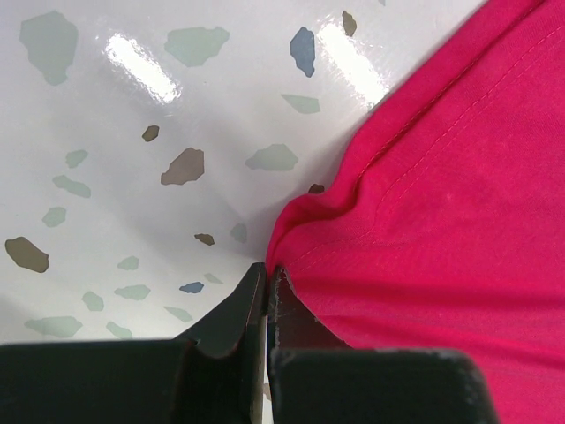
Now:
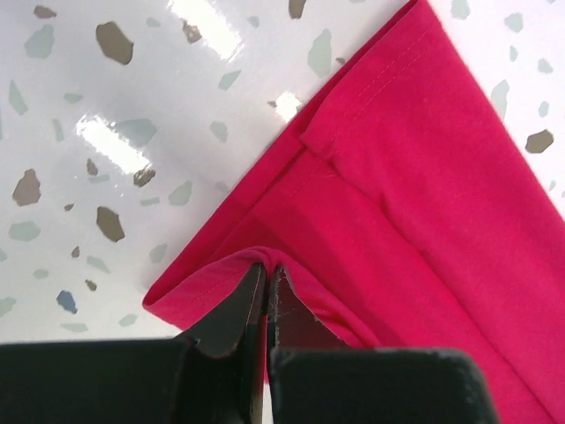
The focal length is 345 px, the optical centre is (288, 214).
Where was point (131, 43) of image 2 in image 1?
out of view
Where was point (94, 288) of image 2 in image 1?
[350, 31]
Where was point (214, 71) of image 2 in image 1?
out of view
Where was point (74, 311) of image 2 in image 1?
[309, 72]
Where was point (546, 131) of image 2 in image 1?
out of view
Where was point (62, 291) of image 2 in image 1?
[301, 30]
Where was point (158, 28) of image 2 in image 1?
out of view
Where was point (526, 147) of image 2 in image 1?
out of view
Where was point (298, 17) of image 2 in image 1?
out of view
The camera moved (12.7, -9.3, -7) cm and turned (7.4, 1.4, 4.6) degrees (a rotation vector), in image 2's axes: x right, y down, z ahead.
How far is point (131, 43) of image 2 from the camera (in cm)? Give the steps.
In image 1: out of view, so can't triangulate
Depth by eye ≈ 16.2 cm
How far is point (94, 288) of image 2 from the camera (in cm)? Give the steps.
In image 1: (350, 31)
Lens distortion: small
Without the rotation = (350, 31) rotated by (-7.4, -1.4, -4.6) degrees = (326, 82)
Shift in x = 326 - 94 = 232 px
Pixels from centre = 326 - 288 = 38 px
Depth = (focal length × move right - pixels from centre × move ahead) / shift = (345 × 12.7 - 38 × (-7)) / 232 = (4381.5 - (-266)) / 232 = 4647.5 / 232 = 20.0 cm
